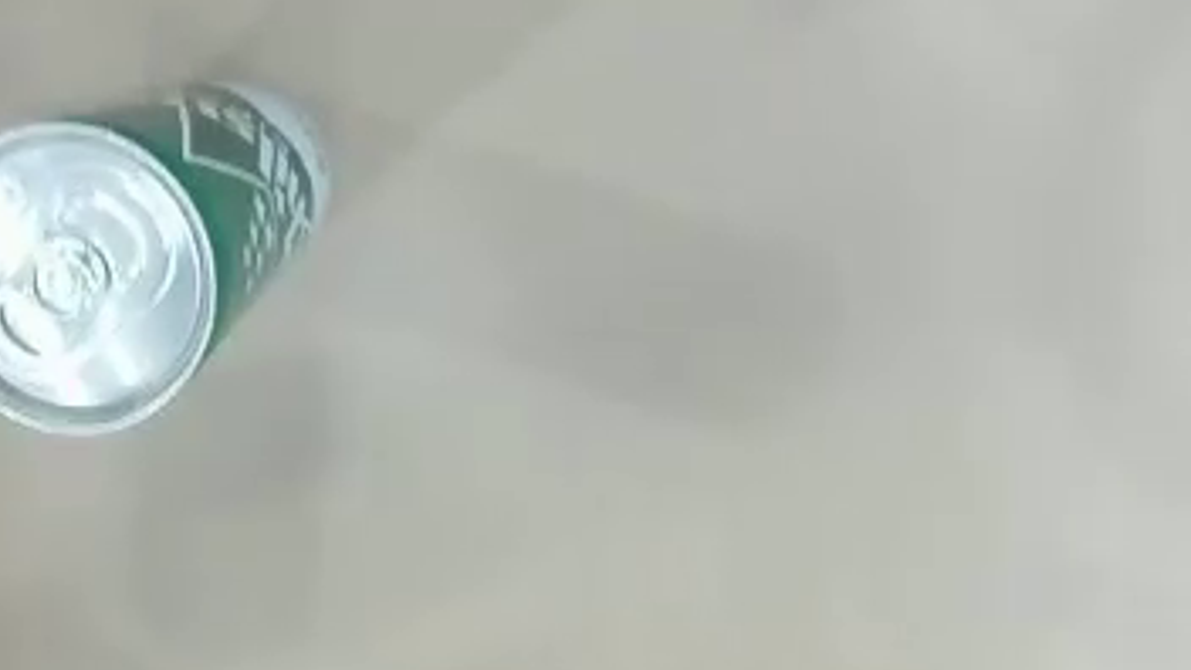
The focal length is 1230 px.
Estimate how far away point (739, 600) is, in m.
0.342
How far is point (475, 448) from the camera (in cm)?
33.4
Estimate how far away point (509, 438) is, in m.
0.333
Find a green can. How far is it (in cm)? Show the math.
Position in the image: (99, 248)
Opposite edges: (96, 113), (161, 400)
Size in the image = sqrt((161 - 96)^2 + (400 - 113)^2) = 294 px
Real size ≈ 4.8 cm
Distance = focal length * real size / size in the image = 1230 * 4.8 / 294 = 20.1 cm
